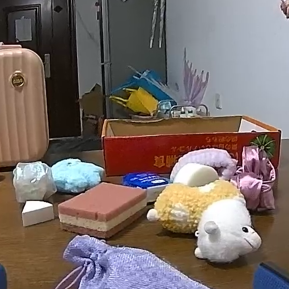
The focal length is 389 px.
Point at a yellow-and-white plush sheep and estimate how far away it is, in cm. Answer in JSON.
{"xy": [211, 215], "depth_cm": 38.1}
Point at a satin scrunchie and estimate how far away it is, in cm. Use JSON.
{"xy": [257, 181], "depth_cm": 47.4}
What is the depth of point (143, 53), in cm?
327.5
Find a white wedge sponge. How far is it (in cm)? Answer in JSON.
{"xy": [36, 211], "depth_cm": 48.3}
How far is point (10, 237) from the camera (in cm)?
44.8
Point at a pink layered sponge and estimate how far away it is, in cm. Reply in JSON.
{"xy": [102, 208], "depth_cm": 44.8}
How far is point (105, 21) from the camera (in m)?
3.148
